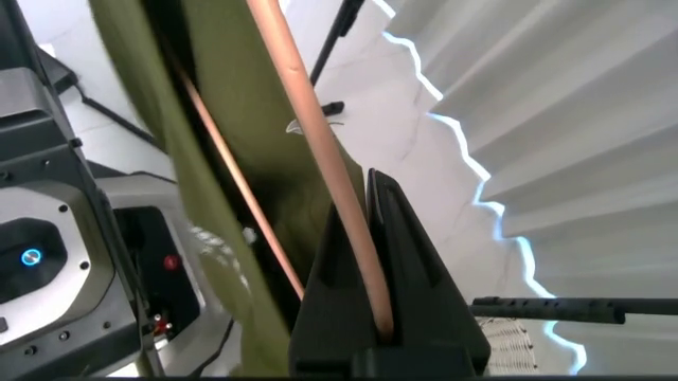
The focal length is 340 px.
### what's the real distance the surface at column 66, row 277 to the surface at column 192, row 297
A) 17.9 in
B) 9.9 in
A

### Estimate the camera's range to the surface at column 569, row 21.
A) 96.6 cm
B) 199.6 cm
A

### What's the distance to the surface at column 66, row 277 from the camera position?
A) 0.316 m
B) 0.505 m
A

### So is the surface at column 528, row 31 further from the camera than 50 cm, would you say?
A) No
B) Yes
B

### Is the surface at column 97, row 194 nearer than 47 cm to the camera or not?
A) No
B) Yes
B

